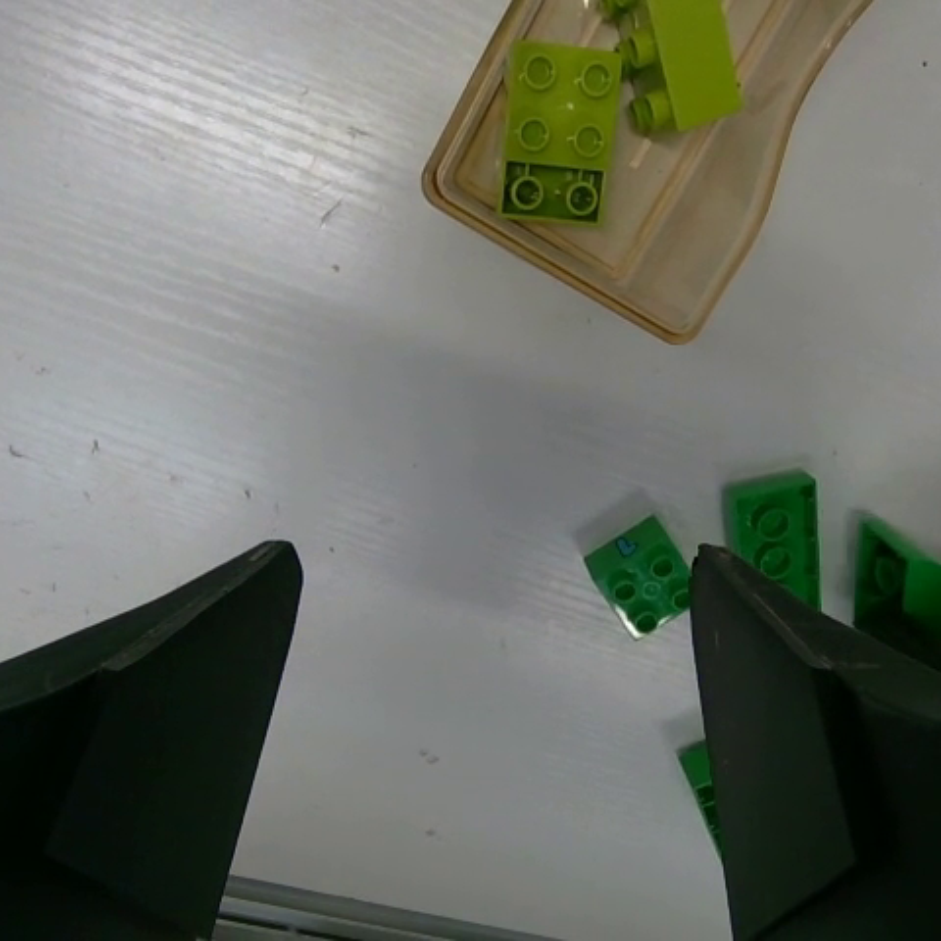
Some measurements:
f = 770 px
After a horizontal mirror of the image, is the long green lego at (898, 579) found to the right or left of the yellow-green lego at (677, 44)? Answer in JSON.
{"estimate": "left"}
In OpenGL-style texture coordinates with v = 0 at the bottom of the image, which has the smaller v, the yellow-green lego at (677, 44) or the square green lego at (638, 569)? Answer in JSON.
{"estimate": "the square green lego"}
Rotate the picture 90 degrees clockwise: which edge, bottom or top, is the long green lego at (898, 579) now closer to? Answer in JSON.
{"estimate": "bottom"}
